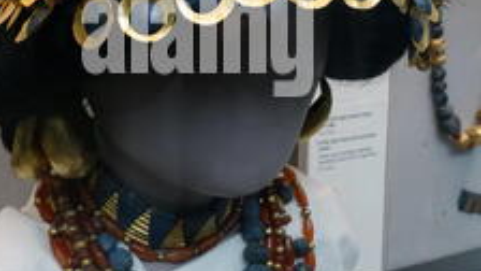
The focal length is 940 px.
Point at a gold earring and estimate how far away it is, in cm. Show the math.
Pixel: (28, 151)
Endpoints: (26, 117), (31, 179)
Span in pixels = √((31 − 26)² + (179 − 117)²) = 62 px
Physical span ≈ 4.3 cm
Depth = focal length × physical span ÷ span in pixels = 940 × 4.3 ÷ 62 = 65.2 cm
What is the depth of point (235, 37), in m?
0.532
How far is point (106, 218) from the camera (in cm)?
64.2
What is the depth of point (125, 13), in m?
0.513
